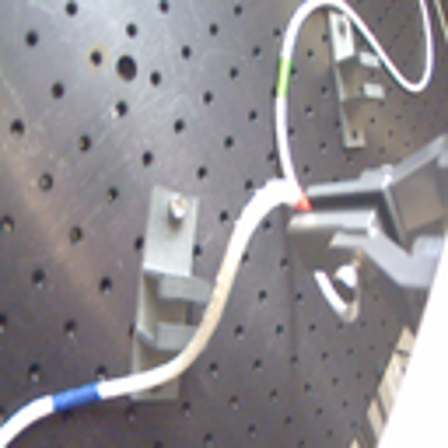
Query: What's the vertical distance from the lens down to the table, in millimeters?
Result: 179 mm.
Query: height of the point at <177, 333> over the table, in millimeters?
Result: 27 mm.
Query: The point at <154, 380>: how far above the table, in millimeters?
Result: 18 mm.
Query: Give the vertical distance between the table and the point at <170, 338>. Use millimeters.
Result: 27 mm.
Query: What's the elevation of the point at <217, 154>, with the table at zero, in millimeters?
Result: 0 mm.
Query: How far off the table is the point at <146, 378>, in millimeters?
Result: 15 mm.
